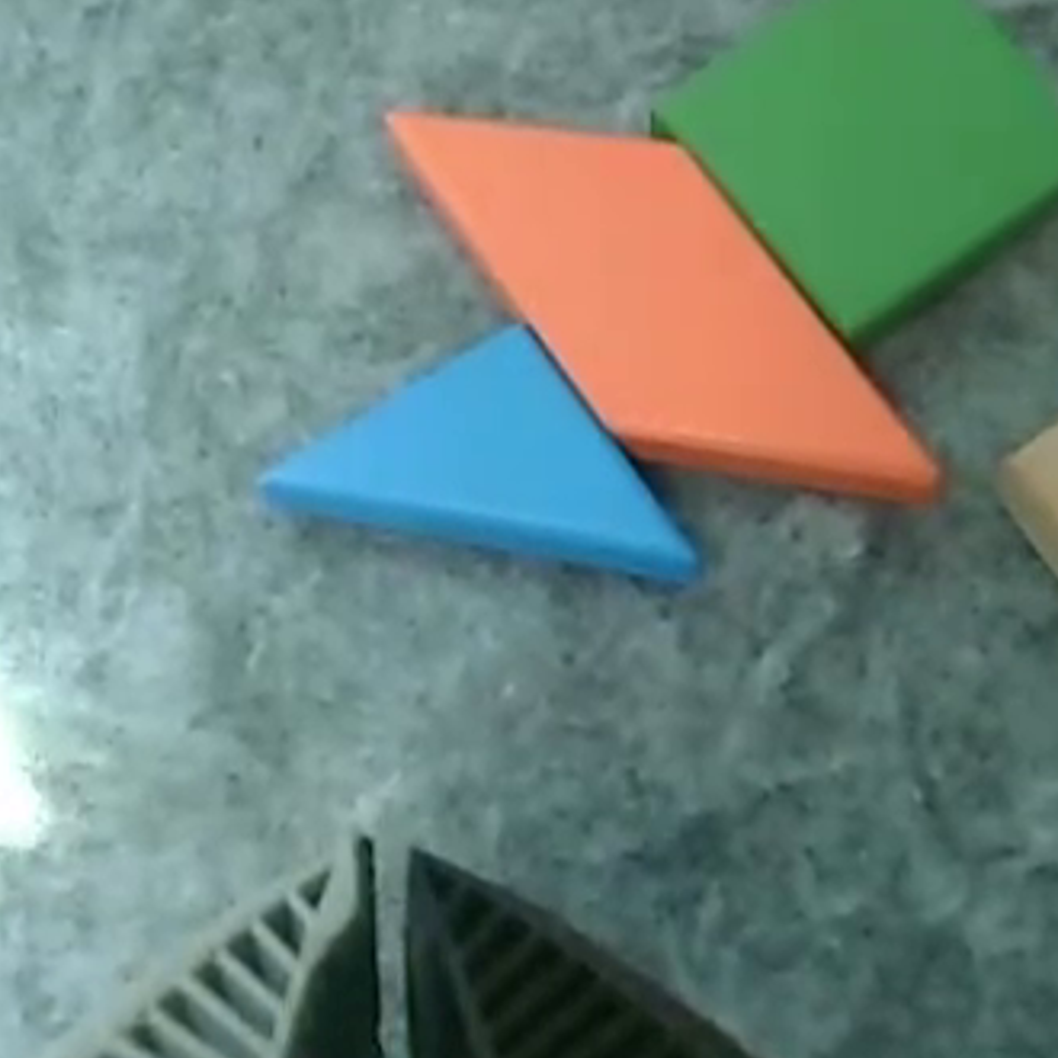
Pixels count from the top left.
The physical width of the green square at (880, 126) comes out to 32 mm.
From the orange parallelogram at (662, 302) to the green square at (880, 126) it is 28 mm.
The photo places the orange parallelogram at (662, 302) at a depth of 143 mm.
